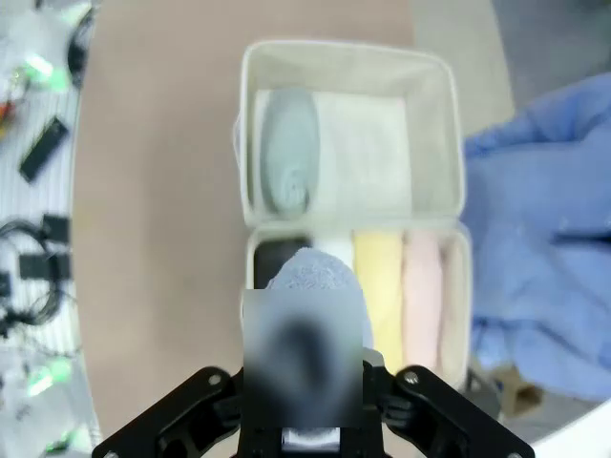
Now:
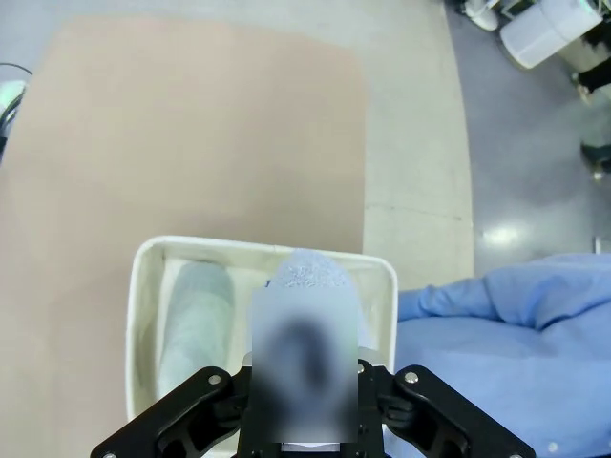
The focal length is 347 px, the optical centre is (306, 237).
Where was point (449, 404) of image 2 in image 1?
on the gripper
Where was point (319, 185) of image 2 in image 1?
[376, 36]
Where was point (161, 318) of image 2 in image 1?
[256, 143]
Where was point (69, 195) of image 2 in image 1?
[161, 62]
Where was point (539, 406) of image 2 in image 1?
[593, 187]
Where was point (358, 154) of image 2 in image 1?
[403, 14]
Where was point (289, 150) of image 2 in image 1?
[347, 12]
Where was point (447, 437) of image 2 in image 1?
on the gripper
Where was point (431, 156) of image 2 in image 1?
[467, 55]
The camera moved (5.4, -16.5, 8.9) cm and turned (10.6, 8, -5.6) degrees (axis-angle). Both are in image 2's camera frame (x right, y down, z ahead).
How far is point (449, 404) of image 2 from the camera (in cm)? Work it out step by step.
In image 1: it moves with the camera, so can't triangulate
Depth by eye ≈ 8.4 cm
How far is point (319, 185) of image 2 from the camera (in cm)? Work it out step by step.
In image 1: (376, 36)
Lens distortion: too large to triangulate
Depth by eye ≈ 52.3 cm
